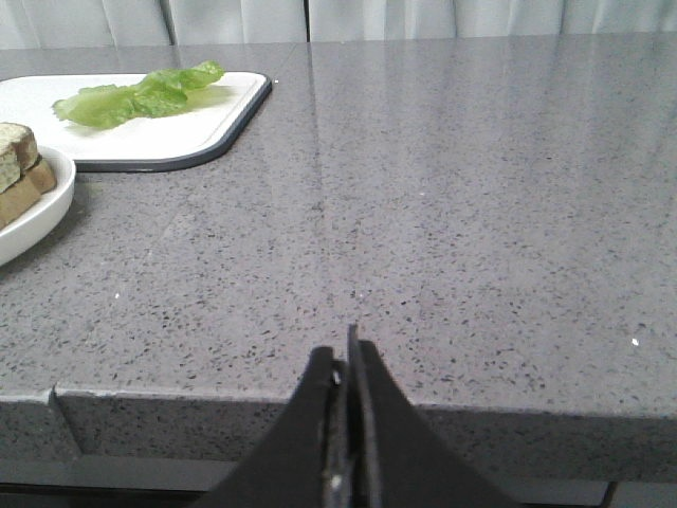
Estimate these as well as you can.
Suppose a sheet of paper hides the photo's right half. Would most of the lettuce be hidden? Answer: no
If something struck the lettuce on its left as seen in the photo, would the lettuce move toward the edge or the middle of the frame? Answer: the middle
